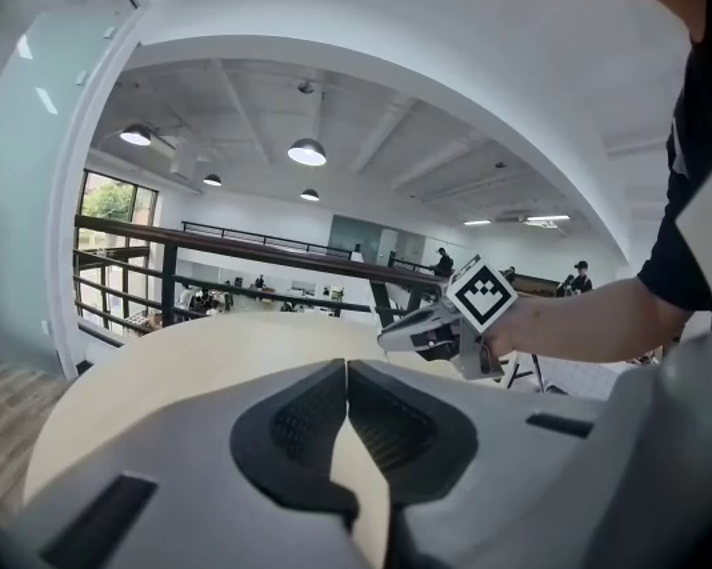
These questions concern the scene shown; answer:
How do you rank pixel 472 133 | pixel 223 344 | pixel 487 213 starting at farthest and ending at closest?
pixel 487 213, pixel 472 133, pixel 223 344

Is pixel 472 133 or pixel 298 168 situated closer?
pixel 472 133

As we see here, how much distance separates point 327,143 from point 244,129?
2084mm

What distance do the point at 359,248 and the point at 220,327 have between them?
249.60 inches

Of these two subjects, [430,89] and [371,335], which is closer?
[371,335]

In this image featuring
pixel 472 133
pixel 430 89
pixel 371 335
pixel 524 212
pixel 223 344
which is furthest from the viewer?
pixel 524 212

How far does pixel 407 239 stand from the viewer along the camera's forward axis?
6.893 meters

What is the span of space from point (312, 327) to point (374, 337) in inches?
9.13

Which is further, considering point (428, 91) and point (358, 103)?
point (358, 103)

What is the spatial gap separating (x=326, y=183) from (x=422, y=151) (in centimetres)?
315.3

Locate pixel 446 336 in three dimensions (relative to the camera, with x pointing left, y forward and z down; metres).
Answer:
(-0.115, 0.247, 0.068)

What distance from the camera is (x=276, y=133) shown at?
3916mm

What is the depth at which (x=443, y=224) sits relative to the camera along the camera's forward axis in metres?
6.798

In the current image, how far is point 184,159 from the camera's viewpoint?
8.910 feet

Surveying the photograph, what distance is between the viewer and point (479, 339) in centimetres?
23.0

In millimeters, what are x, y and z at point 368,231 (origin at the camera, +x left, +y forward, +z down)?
(-434, 6592, -1795)

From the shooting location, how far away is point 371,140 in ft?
12.784

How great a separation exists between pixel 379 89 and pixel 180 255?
771.6 cm

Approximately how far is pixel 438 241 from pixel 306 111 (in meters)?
5.792

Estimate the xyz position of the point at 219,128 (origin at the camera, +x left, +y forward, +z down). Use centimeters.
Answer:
(326.9, 337.8, -368.2)

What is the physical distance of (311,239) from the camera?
21.154ft

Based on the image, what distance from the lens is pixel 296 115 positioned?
320.6cm

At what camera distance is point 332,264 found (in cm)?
97.4
